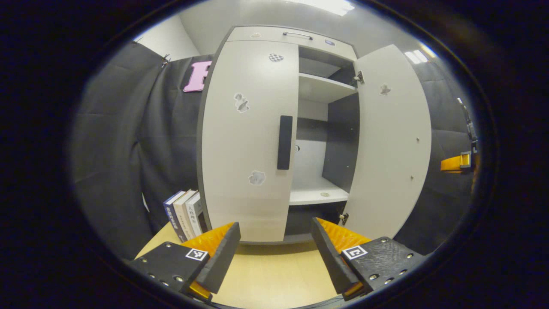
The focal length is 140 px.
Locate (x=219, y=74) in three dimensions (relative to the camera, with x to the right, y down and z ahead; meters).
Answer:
(-0.157, -0.269, 0.307)

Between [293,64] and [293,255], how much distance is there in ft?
2.739

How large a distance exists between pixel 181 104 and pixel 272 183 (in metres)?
0.839

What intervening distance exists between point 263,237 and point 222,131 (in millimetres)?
429

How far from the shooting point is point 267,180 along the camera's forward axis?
0.375 m

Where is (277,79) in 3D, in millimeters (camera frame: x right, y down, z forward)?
(12, -244, 331)

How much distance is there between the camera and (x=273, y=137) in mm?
358

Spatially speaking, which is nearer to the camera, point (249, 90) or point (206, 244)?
point (206, 244)

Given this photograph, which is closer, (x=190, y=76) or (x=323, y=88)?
(x=323, y=88)

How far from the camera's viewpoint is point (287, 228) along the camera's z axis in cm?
53.1

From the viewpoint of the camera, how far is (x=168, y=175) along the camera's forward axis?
0.732 m

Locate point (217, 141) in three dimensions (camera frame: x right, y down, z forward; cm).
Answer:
(-15.0, -4.3, 34.1)

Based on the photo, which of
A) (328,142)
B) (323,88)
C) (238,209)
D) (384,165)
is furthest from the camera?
(328,142)

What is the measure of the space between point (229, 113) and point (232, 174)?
0.187 m

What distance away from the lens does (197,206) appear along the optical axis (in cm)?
45.3

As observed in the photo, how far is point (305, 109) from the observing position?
0.629 meters

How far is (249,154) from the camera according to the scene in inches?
14.07

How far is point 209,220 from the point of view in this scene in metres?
0.376

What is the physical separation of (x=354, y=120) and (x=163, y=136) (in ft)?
3.500

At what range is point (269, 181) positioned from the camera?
37.6 cm

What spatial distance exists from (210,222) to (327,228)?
1.357 ft

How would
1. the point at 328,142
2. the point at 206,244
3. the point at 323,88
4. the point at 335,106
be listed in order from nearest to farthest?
the point at 206,244
the point at 323,88
the point at 335,106
the point at 328,142

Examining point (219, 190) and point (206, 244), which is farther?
point (219, 190)
